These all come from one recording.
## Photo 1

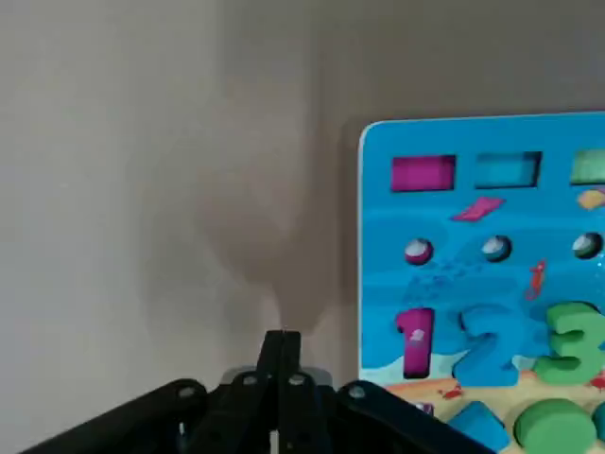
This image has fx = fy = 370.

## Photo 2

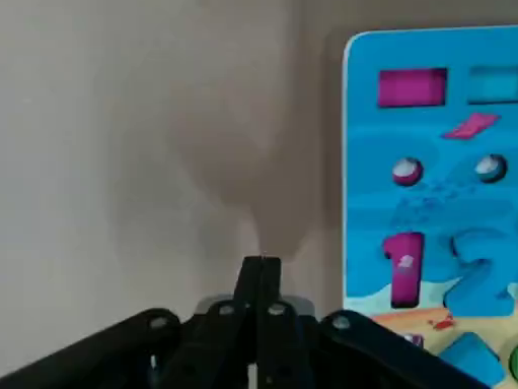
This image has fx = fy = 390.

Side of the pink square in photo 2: right.
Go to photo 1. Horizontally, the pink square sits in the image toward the right.
